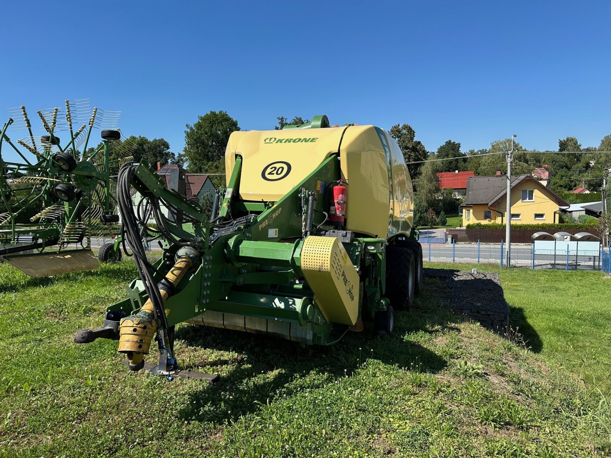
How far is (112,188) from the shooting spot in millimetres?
9672

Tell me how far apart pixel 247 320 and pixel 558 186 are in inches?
2984

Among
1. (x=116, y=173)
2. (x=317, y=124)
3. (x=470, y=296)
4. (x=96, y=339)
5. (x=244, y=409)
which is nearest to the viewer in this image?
(x=244, y=409)

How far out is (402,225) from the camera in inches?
316

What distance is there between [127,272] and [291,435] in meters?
7.12

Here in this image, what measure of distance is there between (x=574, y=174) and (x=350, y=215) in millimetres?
80032

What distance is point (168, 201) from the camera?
355cm

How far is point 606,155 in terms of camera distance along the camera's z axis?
67875mm

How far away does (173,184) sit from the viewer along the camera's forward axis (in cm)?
486

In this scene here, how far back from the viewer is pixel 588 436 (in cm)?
345

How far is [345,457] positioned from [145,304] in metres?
1.90

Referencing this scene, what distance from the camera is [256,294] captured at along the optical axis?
13.7 feet

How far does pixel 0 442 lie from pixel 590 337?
30.8 feet

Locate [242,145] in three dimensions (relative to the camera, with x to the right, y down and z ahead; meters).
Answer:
(-0.95, -1.25, 6.15)

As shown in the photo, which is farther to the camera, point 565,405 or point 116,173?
point 116,173

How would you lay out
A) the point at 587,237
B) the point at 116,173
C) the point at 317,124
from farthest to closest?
the point at 587,237 → the point at 116,173 → the point at 317,124

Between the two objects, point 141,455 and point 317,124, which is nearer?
point 141,455

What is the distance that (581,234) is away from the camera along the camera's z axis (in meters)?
25.5

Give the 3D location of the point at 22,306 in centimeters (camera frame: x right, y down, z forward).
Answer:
(-443, 122, 638)

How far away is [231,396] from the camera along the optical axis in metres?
3.70

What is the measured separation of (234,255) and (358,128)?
9.23 ft

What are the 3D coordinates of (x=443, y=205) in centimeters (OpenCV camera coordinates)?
(1848, -314, 5434)

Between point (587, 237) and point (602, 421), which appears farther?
point (587, 237)
